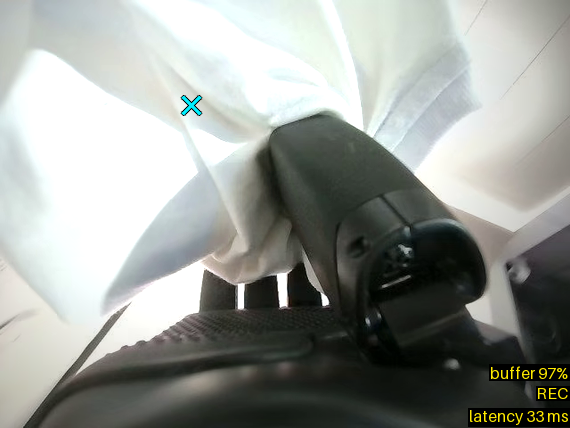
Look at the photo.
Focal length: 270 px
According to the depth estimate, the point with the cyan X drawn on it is 92 millimeters from the camera.
